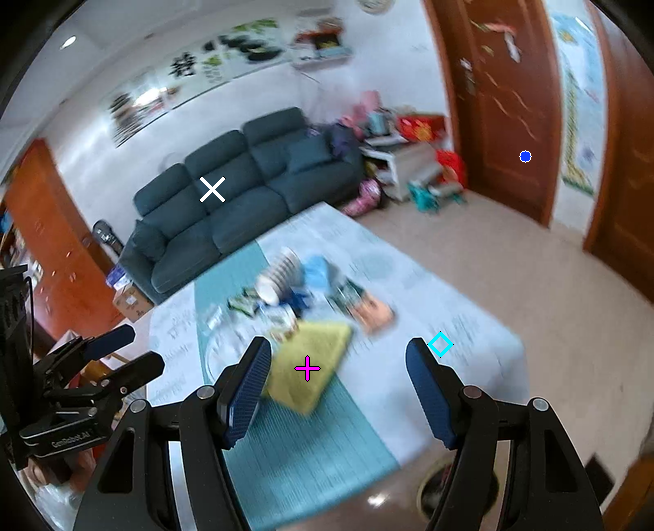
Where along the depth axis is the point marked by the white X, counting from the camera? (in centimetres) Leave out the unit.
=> 191.0
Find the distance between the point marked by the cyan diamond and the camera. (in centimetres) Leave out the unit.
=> 35.3
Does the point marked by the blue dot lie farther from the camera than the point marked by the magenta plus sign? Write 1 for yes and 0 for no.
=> 1
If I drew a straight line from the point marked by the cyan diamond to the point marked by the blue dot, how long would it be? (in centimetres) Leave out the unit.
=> 191.3
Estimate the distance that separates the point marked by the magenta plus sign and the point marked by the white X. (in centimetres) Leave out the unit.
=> 211.3
